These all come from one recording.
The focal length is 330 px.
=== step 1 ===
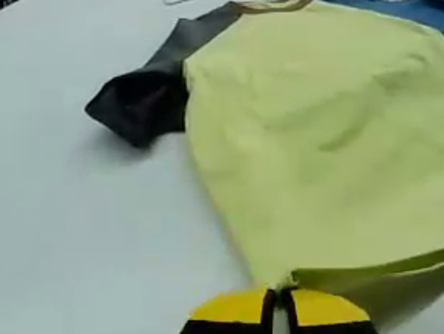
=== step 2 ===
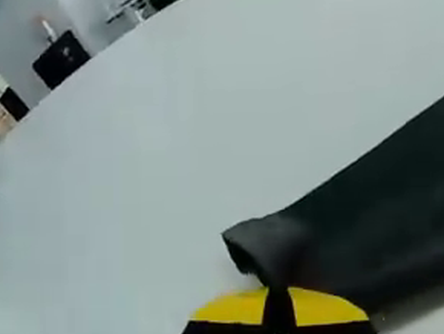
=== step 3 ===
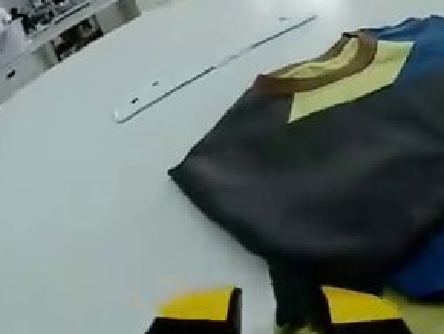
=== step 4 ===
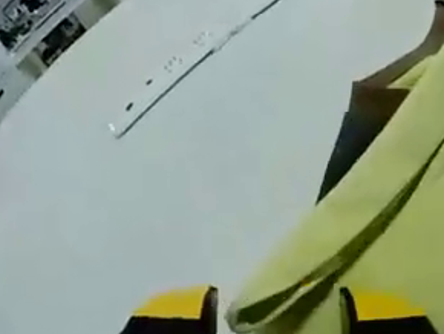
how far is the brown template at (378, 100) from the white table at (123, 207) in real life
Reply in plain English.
Around 7.4 inches, point to point.
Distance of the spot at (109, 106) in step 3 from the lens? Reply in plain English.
Its depth is about 15.4 inches.
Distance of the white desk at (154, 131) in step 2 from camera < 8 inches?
No
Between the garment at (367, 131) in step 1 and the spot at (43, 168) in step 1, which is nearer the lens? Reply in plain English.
The garment at (367, 131) in step 1 is closer to the camera.
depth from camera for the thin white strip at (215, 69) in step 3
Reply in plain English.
Estimated at 14.2 inches.
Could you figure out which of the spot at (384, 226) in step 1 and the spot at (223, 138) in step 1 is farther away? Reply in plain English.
The spot at (223, 138) in step 1 is deeper.
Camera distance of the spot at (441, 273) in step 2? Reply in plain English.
Depth: 4.4 inches.
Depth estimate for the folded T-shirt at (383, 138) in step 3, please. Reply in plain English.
Around 7.2 inches.
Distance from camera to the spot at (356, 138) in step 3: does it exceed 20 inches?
No
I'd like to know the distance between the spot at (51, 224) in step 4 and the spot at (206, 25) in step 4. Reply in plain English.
Roughly 10.8 inches in a straight line.
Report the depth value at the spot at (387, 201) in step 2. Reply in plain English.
Its depth is about 5.8 inches.
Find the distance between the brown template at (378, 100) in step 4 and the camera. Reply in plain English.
I'd estimate 6.6 inches.
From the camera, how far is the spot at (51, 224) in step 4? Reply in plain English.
10.9 inches or so.
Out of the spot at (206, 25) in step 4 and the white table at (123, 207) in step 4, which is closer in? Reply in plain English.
It's the white table at (123, 207) in step 4.
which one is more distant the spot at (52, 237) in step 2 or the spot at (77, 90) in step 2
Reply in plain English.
The spot at (77, 90) in step 2 is deeper.
